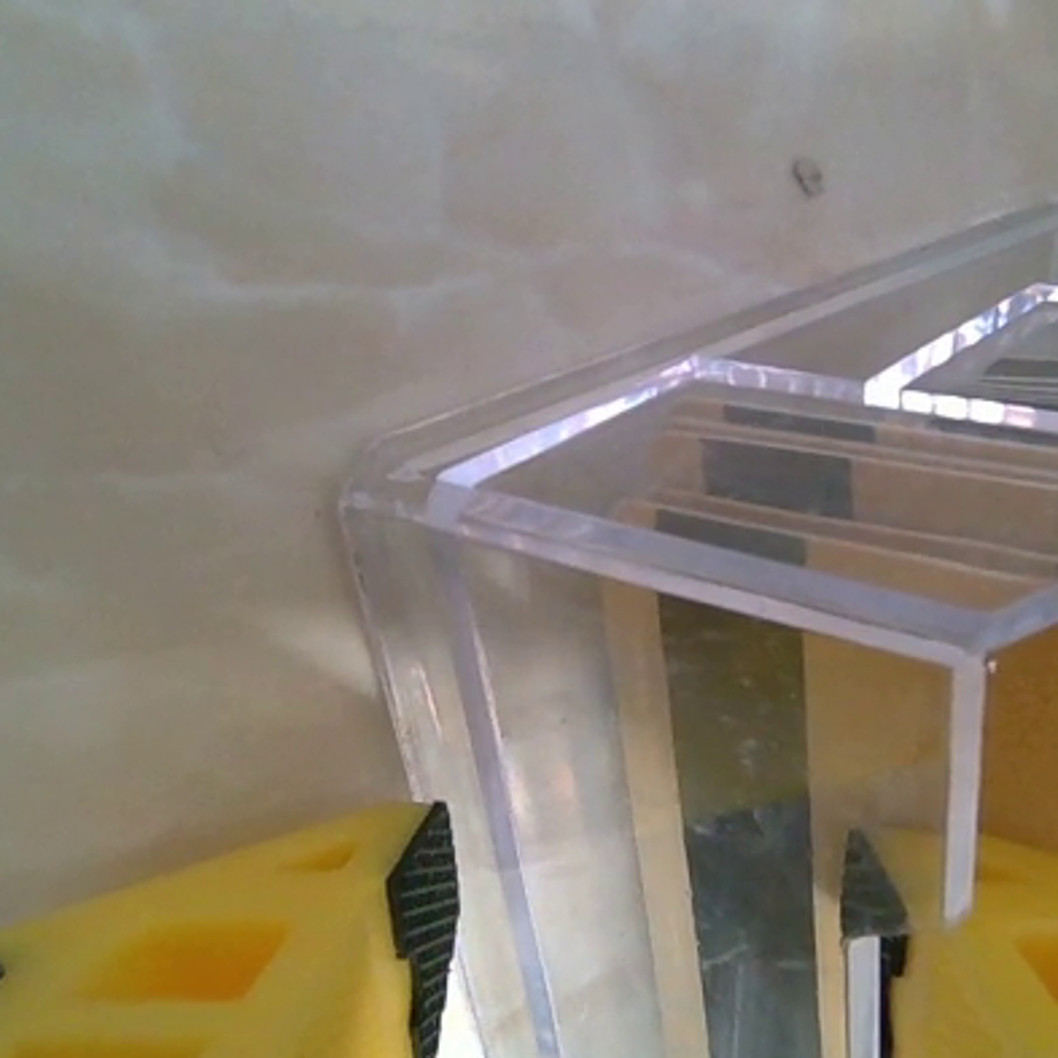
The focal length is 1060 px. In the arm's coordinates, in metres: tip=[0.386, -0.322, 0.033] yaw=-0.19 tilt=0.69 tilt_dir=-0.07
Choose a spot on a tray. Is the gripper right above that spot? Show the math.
Tray: pixel (687, 518)
Where the gripper would land: (651, 858)
Error right in the picture ≈ -0.003 m
Error up in the picture ≈ 0.036 m
Picture right, in the arm's axes = (cos(yaw), sin(yaw)) = (cos(-0.19), sin(-0.19)) = (0.982, -0.189)
Picture up, in the arm's axes = (-sin(yaw), cos(yaw)) = (0.189, 0.982)
Move = error right · picture right + error up · picture up = -0.003 · (0.982, -0.189) + 0.036 · (0.189, 0.982) = (0.004, 0.036) m
Target = tip + move = (0.386, -0.322) + (0.004, 0.036) = (0.390, -0.286) m
Distance to move = √(0.004² + 0.036²) = 0.036 m
Lined up (within 0.02 m)? 0.036 ≥ 0.02, so no
